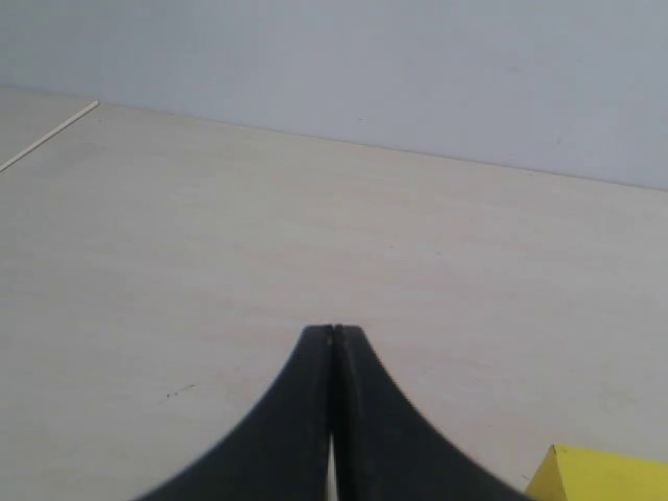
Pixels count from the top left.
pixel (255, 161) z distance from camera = 60.7 cm.
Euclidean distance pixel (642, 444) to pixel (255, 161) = 45.5 cm.
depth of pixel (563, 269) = 48.5 cm.
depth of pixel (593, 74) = 59.9 cm.
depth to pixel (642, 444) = 32.8 cm.
